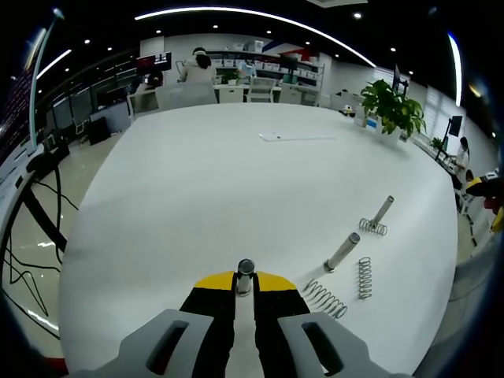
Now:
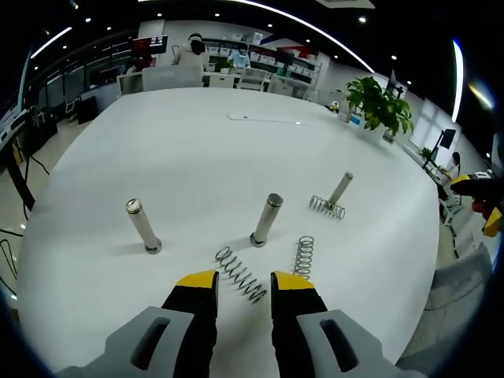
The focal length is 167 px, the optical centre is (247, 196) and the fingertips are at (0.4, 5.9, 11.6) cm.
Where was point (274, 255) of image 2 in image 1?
[341, 277]
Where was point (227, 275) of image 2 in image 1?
[314, 302]
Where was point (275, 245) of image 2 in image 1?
[341, 268]
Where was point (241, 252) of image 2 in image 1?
[320, 279]
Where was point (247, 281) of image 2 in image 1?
[333, 304]
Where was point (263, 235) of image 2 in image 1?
[336, 263]
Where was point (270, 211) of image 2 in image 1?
[349, 246]
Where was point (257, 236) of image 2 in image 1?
[330, 264]
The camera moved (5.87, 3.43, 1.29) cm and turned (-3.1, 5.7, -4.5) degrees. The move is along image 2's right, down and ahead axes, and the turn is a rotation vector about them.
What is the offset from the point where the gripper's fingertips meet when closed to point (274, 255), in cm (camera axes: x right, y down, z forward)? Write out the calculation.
Match in image 1: (341, 277)
Lens distortion: too large to triangulate
Depth ≈ 15.0 cm
Right of the camera ≈ 2.5 cm
Down from the camera ≈ 5.6 cm
Offset = (right, down, depth) - fingertips = (2.5, 5.6, 15.0) - (0.4, 5.9, 11.6) = (2.1, -0.3, 3.4) cm
Would the fingertips close on that exact spot? no
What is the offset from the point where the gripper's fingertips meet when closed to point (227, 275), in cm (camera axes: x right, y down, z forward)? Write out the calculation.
Match in image 1: (314, 302)
Lens distortion: too large to triangulate
Depth ≈ 12.8 cm
Right of the camera ≈ -1.7 cm
Down from the camera ≈ 6.6 cm
Offset = (right, down, depth) - fingertips = (-1.7, 6.6, 12.8) - (0.4, 5.9, 11.6) = (-2.1, 0.7, 1.2) cm
Would the fingertips close on that exact spot? maybe
